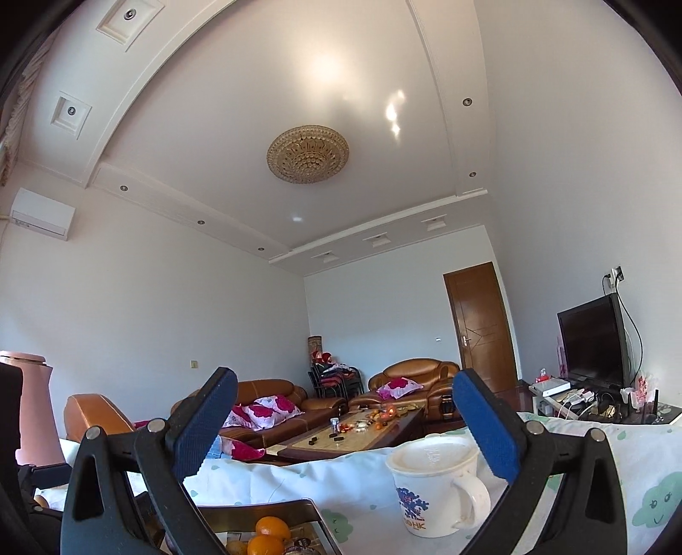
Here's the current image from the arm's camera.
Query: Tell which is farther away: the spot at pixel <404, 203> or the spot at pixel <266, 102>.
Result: the spot at pixel <404, 203>
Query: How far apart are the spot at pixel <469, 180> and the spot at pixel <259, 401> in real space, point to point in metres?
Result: ~3.80 m
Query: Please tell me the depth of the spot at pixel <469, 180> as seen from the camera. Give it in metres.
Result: ~2.94 m
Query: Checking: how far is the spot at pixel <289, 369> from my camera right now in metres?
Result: ~4.04 m
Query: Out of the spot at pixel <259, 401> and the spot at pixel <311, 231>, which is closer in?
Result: the spot at pixel <259, 401>
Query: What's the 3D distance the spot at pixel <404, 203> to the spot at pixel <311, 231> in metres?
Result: ~1.42 m
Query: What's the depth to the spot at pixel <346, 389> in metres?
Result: ~3.88 m
